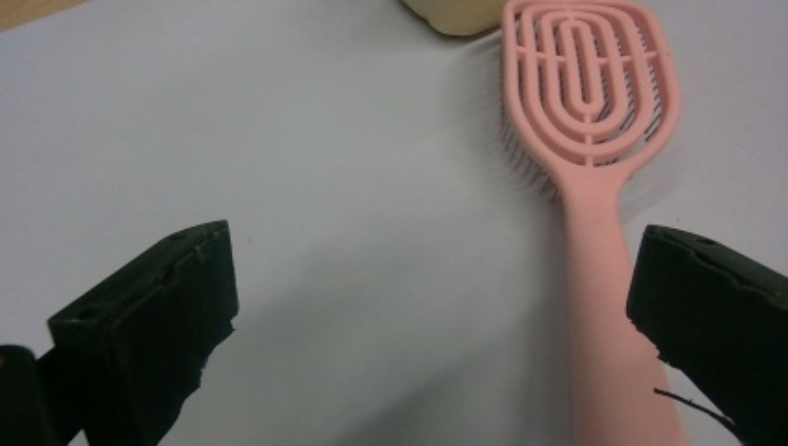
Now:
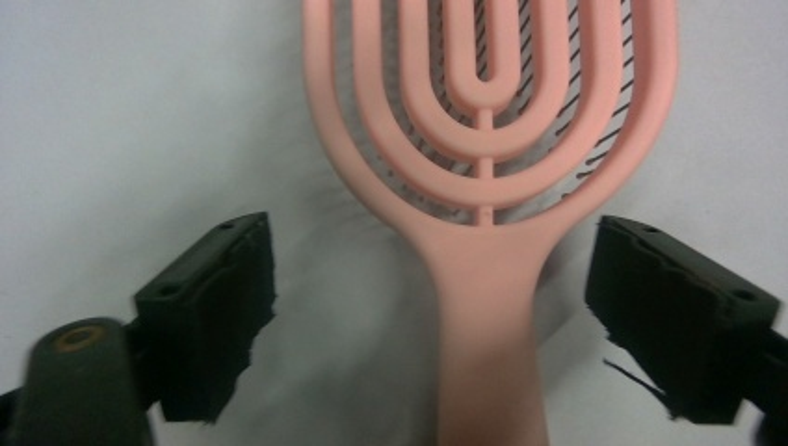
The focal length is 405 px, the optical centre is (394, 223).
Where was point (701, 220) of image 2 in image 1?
[718, 201]
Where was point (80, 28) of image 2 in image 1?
[358, 92]
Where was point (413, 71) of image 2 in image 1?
[552, 96]
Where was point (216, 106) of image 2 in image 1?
[427, 129]
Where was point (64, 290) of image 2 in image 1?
[334, 208]
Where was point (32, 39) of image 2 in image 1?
[333, 96]
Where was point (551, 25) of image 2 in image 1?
[617, 82]
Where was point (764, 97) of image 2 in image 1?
[747, 142]
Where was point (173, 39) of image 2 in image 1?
[405, 99]
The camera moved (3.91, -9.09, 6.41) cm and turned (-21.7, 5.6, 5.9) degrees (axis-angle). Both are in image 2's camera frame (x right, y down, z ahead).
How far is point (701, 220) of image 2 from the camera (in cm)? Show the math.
Match in image 1: (718, 201)
Lens distortion: small
Without the rotation = (718, 201) rotated by (21.7, -5.6, -5.9) degrees = (677, 10)
Parallax in y = 10 - 220 = -210 px
Pixels from centre = 10 - 223 = -213 px
Depth = (focal length × move down - pixels from centre × move ahead) / parallax = (405 × (-9.09) - (-213) × 6.41) / (-210) = (-3681.45 - (-1365.33)) / (-210) = -2316.12 / (-210) = 11.0 cm
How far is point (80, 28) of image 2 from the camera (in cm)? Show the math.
Match in image 1: (358, 92)
Lens distortion: small
Without the rotation = (358, 92) rotated by (21.7, -5.6, -5.9) degrees = (278, -108)
Parallax in x = 278 - 80 = 198 px
Pixels from centre = 278 - 394 = -116 px
Depth = (focal length × move right - pixels from centre × move ahead) / parallax = (405 × 3.91 - (-116) × 6.41) / 198 = (1583.55 - (-743.56)) / 198 = 2327.11 / 198 = 11.8 cm
